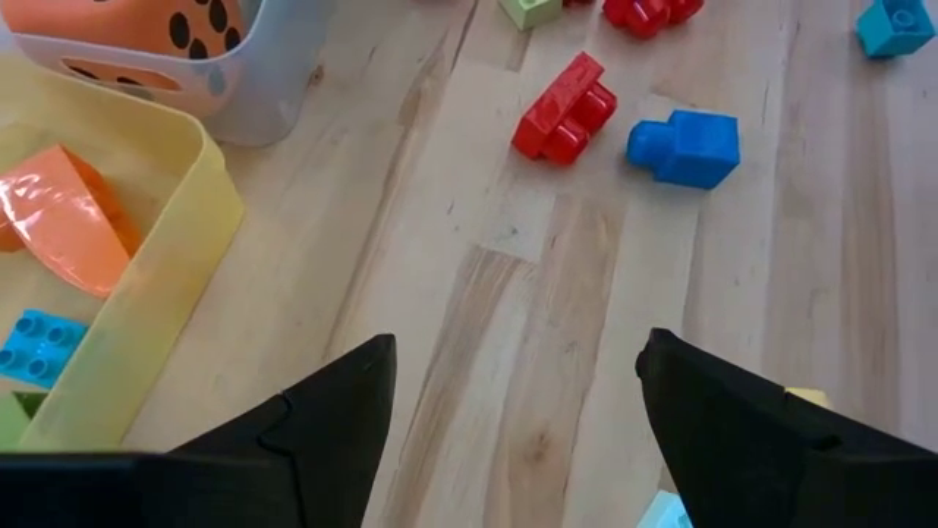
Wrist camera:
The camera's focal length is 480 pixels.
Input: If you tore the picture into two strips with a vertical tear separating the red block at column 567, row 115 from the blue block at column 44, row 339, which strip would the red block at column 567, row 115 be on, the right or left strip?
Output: Right
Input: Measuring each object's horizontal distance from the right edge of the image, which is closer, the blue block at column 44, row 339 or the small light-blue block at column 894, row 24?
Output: The small light-blue block
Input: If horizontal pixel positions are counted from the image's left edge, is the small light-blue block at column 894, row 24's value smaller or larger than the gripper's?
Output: Larger
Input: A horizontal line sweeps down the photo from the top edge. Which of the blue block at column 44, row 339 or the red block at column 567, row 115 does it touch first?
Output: The red block
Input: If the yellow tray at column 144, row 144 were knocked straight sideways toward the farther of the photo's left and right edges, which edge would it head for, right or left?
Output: Right
